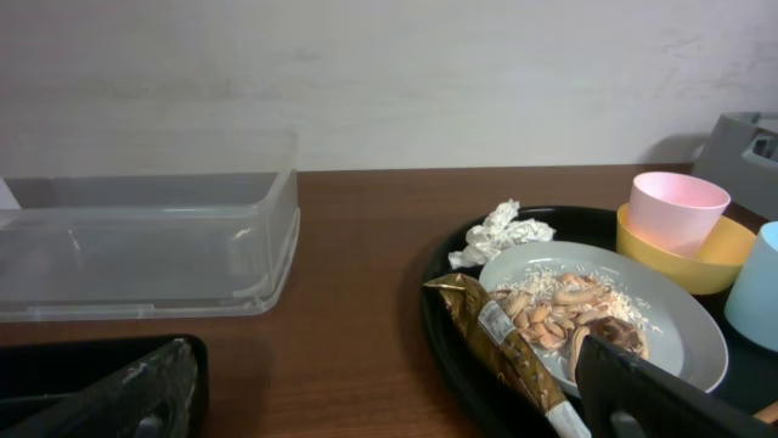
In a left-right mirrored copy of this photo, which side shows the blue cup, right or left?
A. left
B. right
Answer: A
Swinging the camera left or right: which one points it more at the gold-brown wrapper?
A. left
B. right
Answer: B
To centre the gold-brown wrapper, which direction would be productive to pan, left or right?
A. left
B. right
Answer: B
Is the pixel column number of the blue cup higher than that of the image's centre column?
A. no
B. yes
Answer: B
